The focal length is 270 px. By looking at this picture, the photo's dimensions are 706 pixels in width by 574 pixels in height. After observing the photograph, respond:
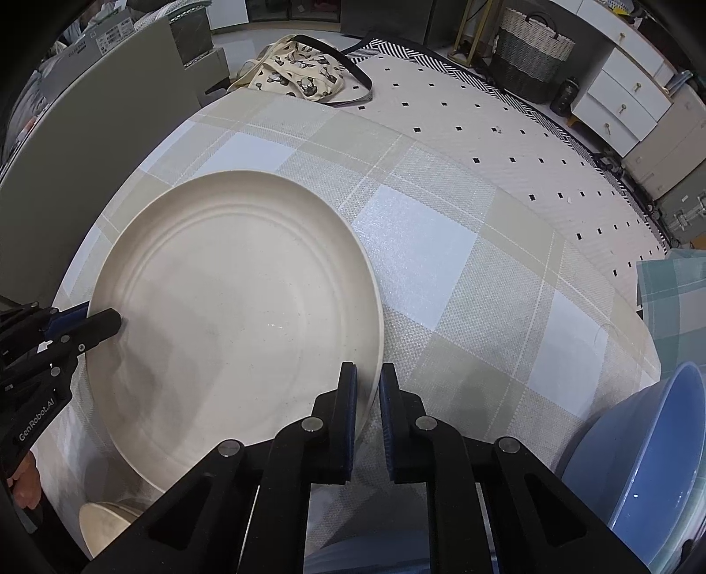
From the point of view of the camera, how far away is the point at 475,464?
2.50 inches

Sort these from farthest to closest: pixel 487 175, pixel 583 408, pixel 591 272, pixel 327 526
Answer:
pixel 487 175 → pixel 591 272 → pixel 583 408 → pixel 327 526

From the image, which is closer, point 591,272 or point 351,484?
point 351,484

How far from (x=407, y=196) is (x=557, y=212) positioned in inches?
29.31

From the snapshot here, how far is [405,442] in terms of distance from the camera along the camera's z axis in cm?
7.2

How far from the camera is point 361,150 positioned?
0.186 metres

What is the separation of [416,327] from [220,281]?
12.3cm

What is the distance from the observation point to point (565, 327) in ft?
0.515

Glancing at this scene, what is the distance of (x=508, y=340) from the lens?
0.501 ft

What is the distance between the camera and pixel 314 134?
0.190 meters

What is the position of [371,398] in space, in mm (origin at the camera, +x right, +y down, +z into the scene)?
(3, 42, 115)

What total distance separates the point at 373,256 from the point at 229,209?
0.103 m

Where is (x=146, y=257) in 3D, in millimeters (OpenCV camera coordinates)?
(-159, -35, 146)

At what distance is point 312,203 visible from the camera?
14.6 cm

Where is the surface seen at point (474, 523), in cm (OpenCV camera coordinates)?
(2.3, 4.5, 3.9)

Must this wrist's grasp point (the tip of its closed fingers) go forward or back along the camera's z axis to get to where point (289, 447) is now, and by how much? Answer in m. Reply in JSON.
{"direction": "back", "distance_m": 0.064}

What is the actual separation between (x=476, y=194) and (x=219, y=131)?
23.9cm

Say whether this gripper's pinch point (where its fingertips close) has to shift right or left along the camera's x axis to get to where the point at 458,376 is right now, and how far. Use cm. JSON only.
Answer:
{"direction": "right", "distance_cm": 5.3}

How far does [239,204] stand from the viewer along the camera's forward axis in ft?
0.512

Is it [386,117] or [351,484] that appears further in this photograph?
[386,117]

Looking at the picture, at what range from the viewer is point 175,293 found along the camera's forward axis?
0.148 metres

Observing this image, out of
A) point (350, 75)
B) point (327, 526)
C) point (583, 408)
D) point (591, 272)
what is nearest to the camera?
point (327, 526)

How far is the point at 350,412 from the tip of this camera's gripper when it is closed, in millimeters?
42

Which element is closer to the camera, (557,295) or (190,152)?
(557,295)

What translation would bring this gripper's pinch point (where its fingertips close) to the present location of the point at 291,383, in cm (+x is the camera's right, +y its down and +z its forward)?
(-4.2, 0.6, 1.0)

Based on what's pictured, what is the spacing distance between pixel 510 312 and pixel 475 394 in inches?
2.27

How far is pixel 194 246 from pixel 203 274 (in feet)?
0.077
